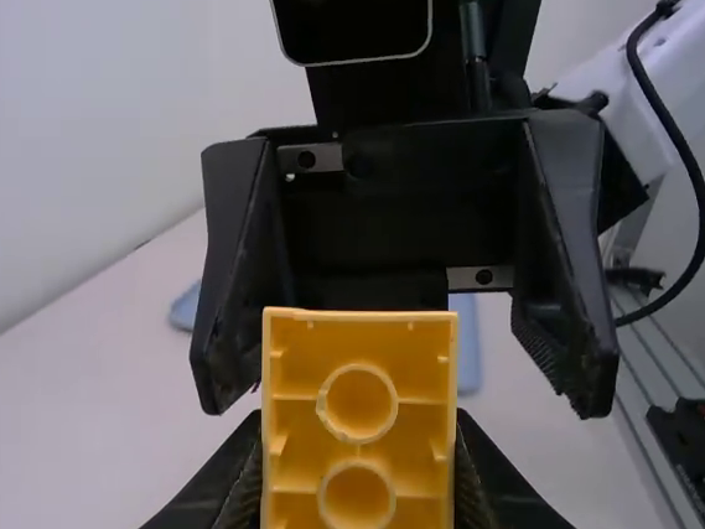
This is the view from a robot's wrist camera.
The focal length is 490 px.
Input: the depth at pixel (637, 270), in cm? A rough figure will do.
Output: 82 cm
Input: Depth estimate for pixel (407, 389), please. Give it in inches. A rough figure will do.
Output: 3 in
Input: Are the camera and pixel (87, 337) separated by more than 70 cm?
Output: no
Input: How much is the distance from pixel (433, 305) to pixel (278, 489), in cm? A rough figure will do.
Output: 9 cm
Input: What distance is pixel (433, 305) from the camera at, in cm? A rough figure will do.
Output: 16 cm
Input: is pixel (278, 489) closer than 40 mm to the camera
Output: no
